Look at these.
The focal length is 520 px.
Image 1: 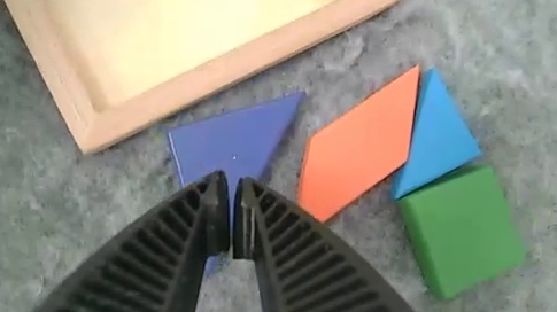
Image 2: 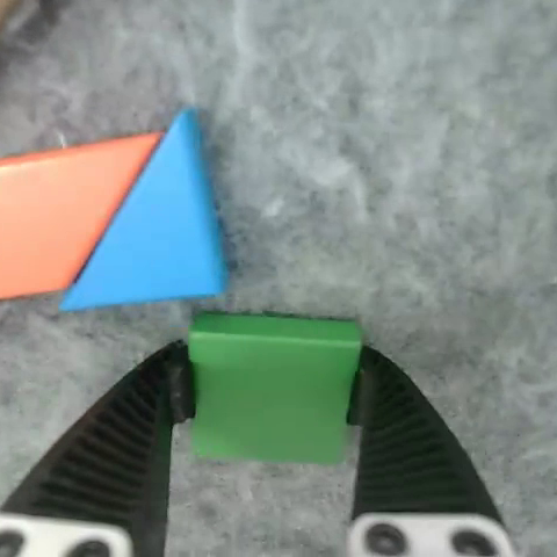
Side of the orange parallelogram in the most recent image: left.
